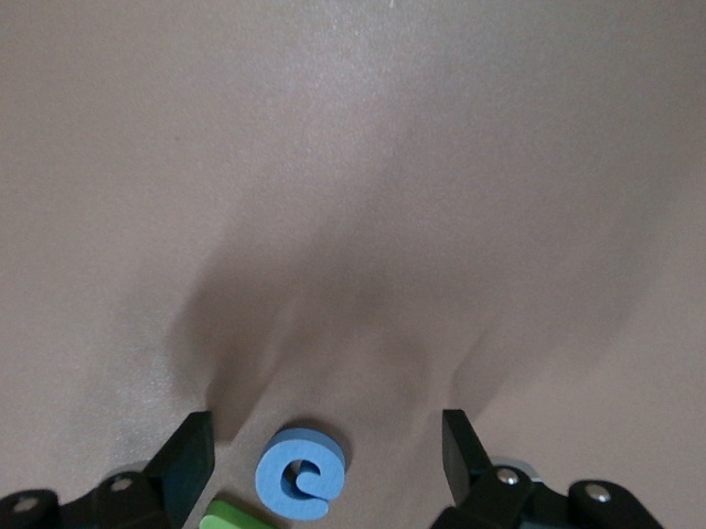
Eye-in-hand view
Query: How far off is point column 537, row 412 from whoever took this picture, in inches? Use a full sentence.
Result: The distance from the camera to point column 537, row 412 is 6.3 inches.
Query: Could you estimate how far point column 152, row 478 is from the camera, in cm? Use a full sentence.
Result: In this image, the depth of point column 152, row 478 is roughly 11.4 centimeters.
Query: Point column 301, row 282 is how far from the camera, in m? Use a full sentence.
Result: The distance between the lens and point column 301, row 282 is 0.148 meters.
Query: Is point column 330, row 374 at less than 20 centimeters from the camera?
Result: Yep.
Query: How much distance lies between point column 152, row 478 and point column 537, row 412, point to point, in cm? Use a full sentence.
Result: The vector from point column 152, row 478 to point column 537, row 412 has a length of 13.1 centimeters.
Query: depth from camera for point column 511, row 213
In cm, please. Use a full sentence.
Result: From where the picture was taken, point column 511, row 213 is about 14.8 centimeters away.
